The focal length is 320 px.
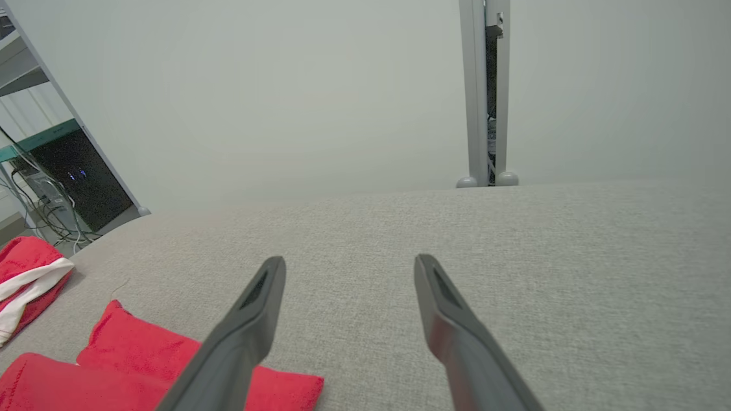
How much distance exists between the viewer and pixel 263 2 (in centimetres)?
56.8

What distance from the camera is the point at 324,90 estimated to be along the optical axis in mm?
618

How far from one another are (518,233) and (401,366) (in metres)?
0.149

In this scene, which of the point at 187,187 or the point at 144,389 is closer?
the point at 144,389

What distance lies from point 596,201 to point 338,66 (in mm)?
459

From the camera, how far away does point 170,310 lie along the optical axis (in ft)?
0.878

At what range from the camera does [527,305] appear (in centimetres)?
20.0

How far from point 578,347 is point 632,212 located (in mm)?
151

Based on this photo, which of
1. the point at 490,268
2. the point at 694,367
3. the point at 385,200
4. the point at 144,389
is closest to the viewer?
the point at 694,367

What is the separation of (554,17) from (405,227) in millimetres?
404

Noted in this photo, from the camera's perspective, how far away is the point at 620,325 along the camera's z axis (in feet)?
0.578

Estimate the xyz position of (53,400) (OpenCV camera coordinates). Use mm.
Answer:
(-188, 117, 164)

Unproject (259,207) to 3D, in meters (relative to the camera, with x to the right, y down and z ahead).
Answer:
(-0.147, 0.002, 0.437)

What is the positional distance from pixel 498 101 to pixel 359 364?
0.518 m

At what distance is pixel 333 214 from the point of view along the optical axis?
14.21 inches

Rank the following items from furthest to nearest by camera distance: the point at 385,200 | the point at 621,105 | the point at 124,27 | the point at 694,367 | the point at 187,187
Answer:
the point at 187,187 → the point at 124,27 → the point at 621,105 → the point at 385,200 → the point at 694,367

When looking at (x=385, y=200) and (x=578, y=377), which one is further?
(x=385, y=200)

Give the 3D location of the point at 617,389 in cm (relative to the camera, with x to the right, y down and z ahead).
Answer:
(12.0, 8.8, 14.8)

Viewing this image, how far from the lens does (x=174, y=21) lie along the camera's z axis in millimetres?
621

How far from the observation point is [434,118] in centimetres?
59.5

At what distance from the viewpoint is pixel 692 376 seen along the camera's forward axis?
146 millimetres

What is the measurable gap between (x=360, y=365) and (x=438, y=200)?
0.204m

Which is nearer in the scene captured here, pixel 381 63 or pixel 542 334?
pixel 542 334
